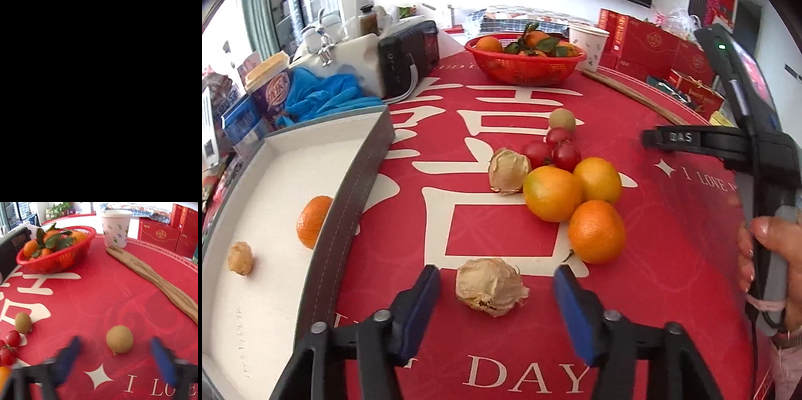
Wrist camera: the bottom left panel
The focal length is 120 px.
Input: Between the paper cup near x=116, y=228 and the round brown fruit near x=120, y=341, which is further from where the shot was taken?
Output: the paper cup
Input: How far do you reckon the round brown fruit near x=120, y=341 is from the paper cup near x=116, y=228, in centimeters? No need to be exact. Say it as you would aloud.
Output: twenty-one centimetres
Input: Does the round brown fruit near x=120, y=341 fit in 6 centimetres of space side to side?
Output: yes
